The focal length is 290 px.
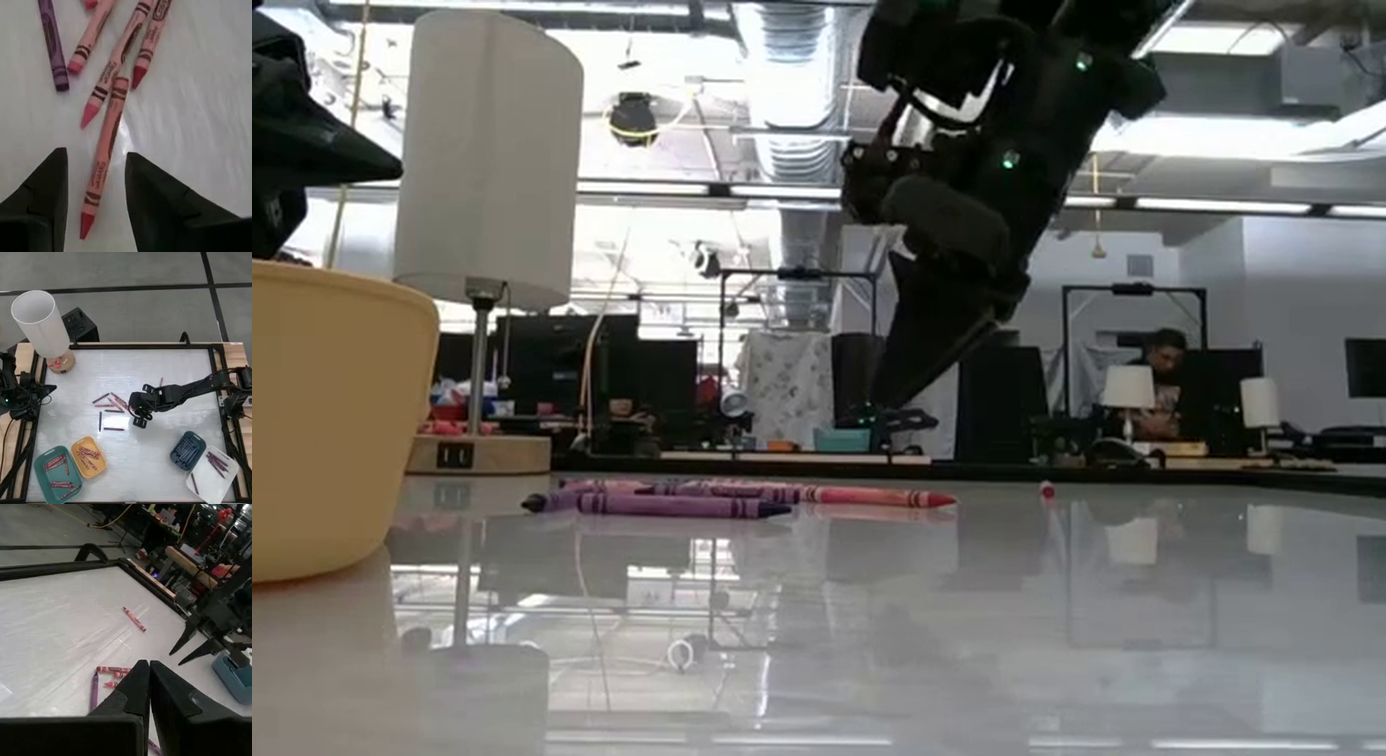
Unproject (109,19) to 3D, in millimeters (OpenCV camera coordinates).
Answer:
(-11, -68, 181)

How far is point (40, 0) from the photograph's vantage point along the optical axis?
0.17 meters

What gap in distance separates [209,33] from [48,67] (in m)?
0.10

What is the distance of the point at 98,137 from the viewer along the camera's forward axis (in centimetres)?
16.5

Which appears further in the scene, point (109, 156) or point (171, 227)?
point (109, 156)

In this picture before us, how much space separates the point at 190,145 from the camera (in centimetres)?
17.4

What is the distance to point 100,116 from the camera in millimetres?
168

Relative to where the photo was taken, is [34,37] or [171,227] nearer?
[171,227]

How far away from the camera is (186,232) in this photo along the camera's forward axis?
0.07 meters

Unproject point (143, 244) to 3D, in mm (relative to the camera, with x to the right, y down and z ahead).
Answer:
(5, 34, 86)

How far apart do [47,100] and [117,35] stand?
0.06m

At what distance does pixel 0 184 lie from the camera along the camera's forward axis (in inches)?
5.87

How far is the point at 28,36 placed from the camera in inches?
6.66

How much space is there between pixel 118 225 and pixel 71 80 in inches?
3.40

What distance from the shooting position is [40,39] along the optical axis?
0.17 meters

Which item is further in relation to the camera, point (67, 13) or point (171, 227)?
point (67, 13)

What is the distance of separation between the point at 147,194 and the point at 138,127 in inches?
3.56

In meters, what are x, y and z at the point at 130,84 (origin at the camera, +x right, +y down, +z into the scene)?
(0.002, -0.025, 0.175)

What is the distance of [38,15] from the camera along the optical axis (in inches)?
6.82

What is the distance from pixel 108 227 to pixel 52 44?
0.11 meters

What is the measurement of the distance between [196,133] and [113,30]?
0.263 ft
